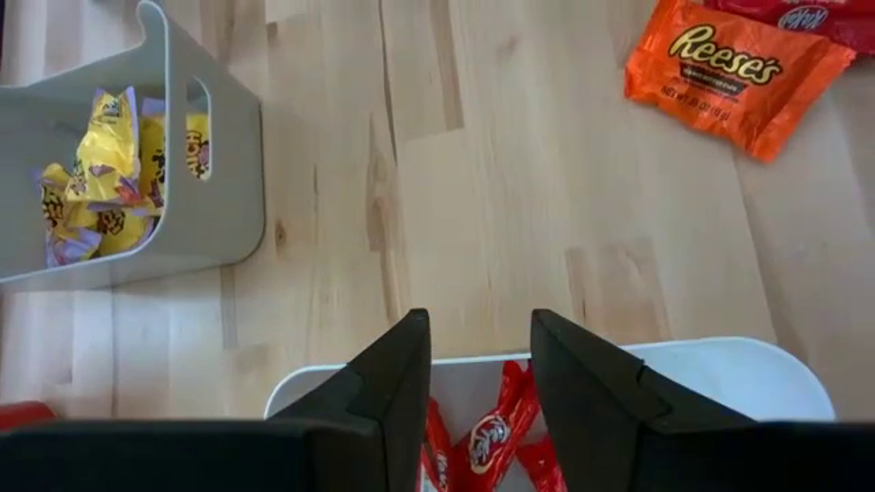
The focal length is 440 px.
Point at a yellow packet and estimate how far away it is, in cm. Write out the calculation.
Pixel: (107, 152)
Edge pixels: (102, 90), (102, 202)
Size in pixels = 202 − 90 = 112 px
Actual size ≈ 7.2 cm
Distance = focal length × actual size ÷ size in pixels = 440 × 7.2 ÷ 112 = 28.3 cm
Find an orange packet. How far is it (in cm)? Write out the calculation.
Pixel: (733, 74)
Edge pixels: (645, 29), (809, 106)
Size in pixels = √((809 − 645)² + (106 − 29)²) = 181 px
Actual size ≈ 8.2 cm
Distance = focal length × actual size ÷ size in pixels = 440 × 8.2 ÷ 181 = 19.9 cm
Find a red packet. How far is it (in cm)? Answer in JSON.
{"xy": [484, 450], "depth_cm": 20.5}
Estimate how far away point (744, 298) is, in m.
0.206
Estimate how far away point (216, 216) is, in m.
0.240
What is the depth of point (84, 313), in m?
0.319
